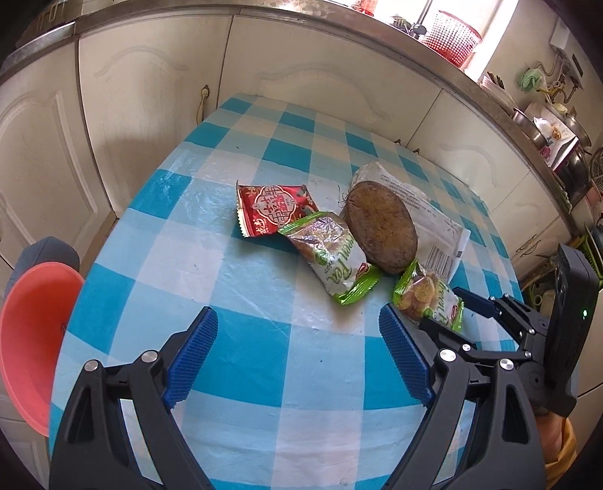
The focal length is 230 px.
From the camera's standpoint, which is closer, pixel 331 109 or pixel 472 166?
pixel 331 109

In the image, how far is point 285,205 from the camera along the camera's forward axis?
0.19 metres

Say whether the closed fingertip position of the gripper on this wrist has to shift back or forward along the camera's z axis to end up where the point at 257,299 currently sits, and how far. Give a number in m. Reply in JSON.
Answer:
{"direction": "forward", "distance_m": 0.021}

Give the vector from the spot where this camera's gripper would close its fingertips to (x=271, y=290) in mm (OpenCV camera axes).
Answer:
(-18, -4, 28)

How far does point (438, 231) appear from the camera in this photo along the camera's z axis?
0.679 feet

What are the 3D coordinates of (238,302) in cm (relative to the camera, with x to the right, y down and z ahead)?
(-4.0, 3.7, 14.6)

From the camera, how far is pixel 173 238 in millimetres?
157

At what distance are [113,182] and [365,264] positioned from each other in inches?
30.41

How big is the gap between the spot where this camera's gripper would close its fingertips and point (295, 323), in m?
0.03

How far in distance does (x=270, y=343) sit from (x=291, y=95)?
0.41 meters

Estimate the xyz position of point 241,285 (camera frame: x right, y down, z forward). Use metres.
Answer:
(-0.039, 0.027, 0.153)

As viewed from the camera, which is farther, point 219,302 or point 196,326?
point 219,302

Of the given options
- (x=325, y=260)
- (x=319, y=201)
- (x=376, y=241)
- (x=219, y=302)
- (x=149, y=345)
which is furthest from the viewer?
(x=319, y=201)

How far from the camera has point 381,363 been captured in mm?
147

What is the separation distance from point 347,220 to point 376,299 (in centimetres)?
7.3

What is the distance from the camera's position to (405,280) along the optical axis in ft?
0.60

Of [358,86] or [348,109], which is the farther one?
[348,109]

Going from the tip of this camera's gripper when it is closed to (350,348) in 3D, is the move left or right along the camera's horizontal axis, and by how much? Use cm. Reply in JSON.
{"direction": "right", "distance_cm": 3.7}

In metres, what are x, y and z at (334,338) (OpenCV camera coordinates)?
(0.025, 0.064, 0.150)

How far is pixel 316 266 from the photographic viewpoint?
0.17m

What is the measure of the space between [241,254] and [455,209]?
1.203 ft

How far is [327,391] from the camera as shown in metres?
0.13

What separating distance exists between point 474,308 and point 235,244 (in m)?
0.24

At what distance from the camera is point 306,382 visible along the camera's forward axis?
0.13 metres

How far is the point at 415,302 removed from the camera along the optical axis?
0.17 m

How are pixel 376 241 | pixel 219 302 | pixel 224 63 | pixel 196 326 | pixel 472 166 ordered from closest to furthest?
pixel 196 326 < pixel 219 302 < pixel 376 241 < pixel 224 63 < pixel 472 166

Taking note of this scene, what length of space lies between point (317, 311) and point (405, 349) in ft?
0.28
